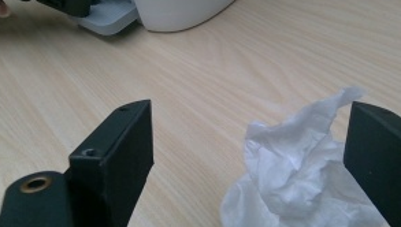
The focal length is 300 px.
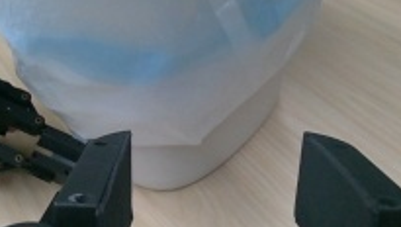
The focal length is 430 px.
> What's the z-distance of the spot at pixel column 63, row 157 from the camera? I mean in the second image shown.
Roughly 32.7 cm
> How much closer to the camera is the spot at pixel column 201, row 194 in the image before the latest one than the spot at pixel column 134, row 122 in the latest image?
6.7 cm
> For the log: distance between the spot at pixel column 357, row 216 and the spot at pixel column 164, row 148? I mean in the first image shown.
Roughly 11.9 cm
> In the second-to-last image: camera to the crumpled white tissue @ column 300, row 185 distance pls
Roughly 12.8 cm
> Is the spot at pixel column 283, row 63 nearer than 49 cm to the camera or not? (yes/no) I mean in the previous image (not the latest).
Yes
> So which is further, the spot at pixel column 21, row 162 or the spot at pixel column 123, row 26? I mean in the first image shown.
The spot at pixel column 123, row 26
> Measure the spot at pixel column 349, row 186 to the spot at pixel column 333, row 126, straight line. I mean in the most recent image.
Roughly 30.3 cm
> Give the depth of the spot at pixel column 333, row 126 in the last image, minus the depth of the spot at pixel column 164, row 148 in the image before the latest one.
17.0 cm
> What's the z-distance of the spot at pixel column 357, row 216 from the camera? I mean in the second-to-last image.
Roughly 13.6 cm
